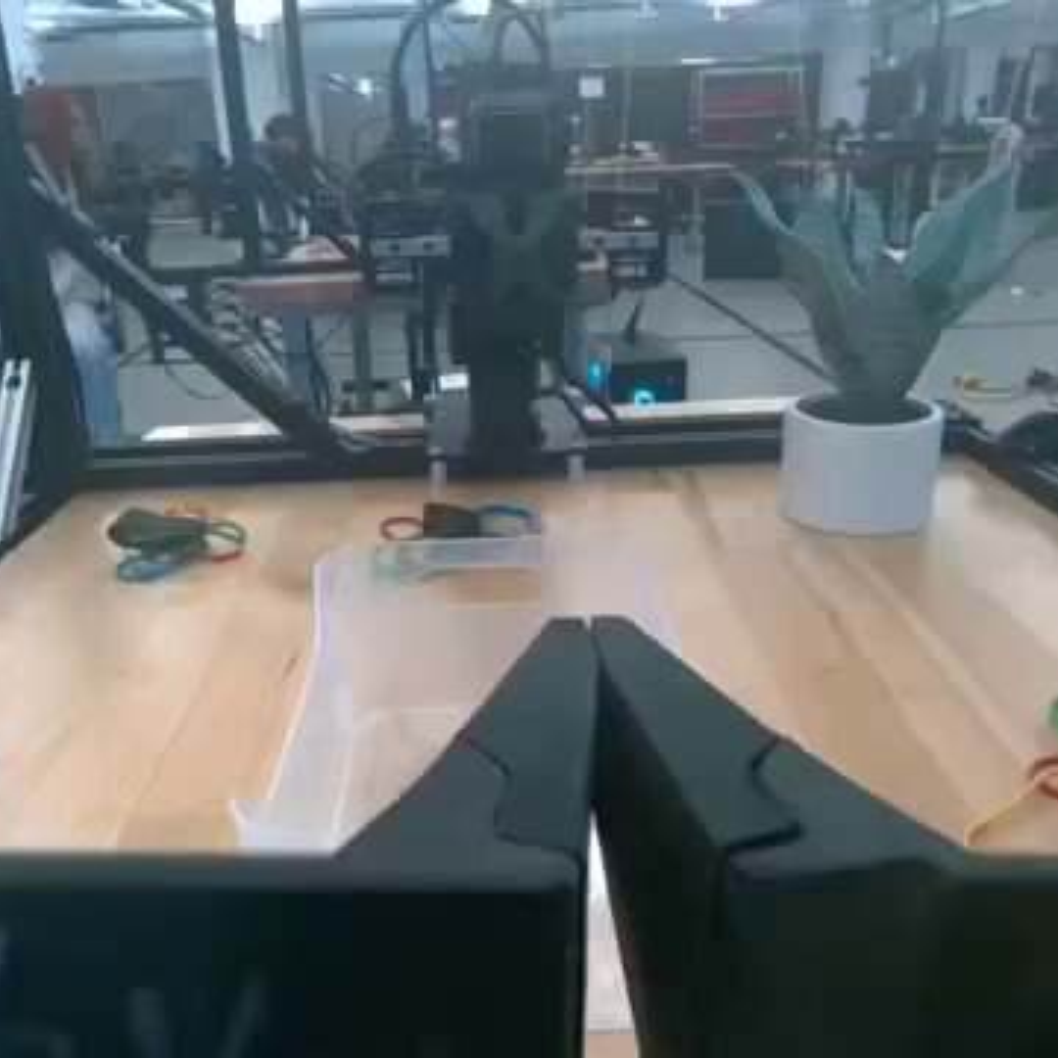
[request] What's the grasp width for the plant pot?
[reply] approximately 0.10 m
